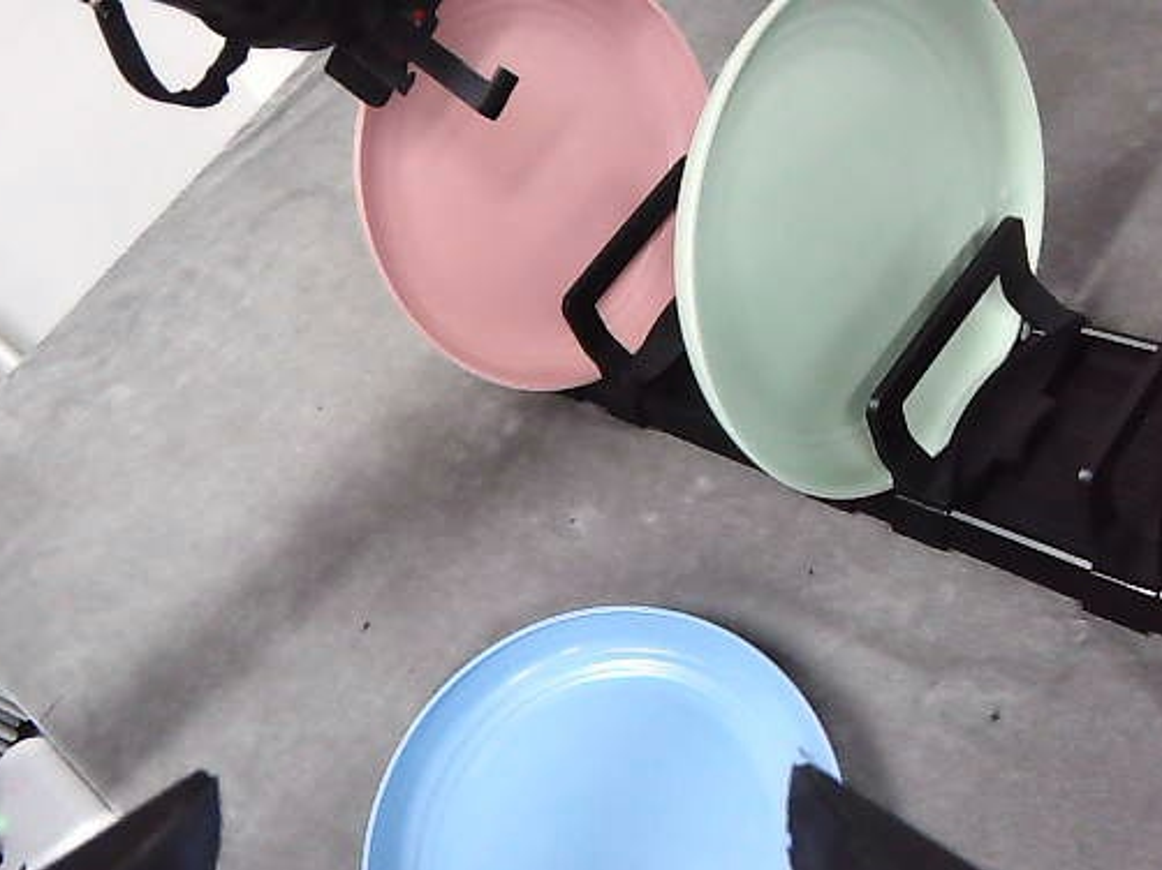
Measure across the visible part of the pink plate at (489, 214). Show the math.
True span ≈ 14.6 cm
Opposite edges: (366, 109), (629, 213)
Apparent span = √((629 - 366)² + (213 - 109)²) = 283 px
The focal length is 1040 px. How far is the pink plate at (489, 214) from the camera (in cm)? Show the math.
Distance from the camera = focal length × true span / apparent span = 1040 × 14.6 / 283 = 53.7 cm
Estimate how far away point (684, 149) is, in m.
0.530
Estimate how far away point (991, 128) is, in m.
0.431
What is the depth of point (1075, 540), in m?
0.396
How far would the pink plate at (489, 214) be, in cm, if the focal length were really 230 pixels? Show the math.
Distance from the camera = focal length × true span / apparent span = 230 × 14.6 / 283 = 11.9 cm
